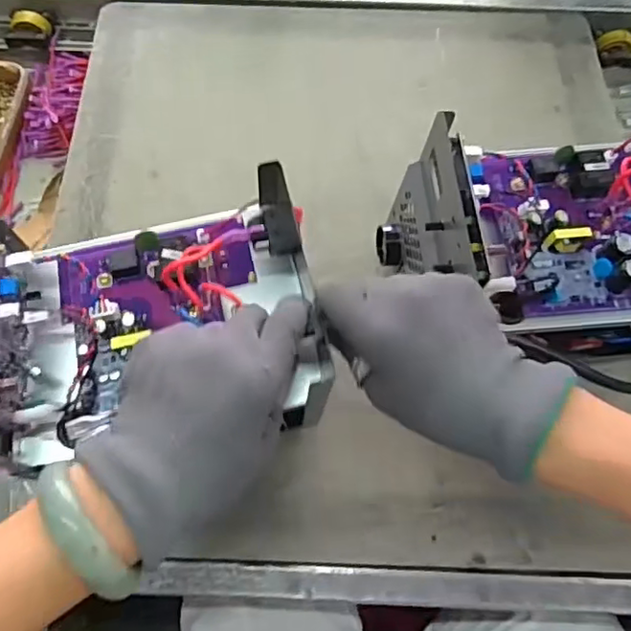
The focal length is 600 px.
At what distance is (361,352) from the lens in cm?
33.4

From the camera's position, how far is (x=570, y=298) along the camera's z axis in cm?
42.8

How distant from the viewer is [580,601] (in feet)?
1.65

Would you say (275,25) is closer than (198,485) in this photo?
No

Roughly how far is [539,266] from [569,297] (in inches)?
1.10

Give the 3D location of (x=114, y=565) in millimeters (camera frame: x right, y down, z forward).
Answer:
(-90, 108, 277)

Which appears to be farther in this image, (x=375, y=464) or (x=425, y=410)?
(x=375, y=464)

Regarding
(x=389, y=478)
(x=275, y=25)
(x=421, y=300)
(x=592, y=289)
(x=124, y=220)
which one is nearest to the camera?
(x=421, y=300)

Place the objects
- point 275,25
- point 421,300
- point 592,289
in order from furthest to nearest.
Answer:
1. point 275,25
2. point 592,289
3. point 421,300

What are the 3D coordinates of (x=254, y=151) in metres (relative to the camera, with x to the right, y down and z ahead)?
(-0.065, -0.173, 0.601)

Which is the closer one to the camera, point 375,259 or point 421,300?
point 421,300

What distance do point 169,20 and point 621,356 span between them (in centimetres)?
59.7

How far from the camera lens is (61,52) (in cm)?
68.0

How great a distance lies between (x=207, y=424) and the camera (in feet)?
0.97

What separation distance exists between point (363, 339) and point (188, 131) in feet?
1.26

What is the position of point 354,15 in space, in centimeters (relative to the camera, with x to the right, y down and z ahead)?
(4.7, -36.0, 67.3)

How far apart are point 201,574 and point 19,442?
182 millimetres

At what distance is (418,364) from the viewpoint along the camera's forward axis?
31.4 centimetres

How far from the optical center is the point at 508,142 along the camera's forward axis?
625mm

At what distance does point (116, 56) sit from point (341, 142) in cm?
28.3

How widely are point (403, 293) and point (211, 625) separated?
424mm

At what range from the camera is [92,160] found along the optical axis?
0.60 m

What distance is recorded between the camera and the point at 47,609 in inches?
10.73
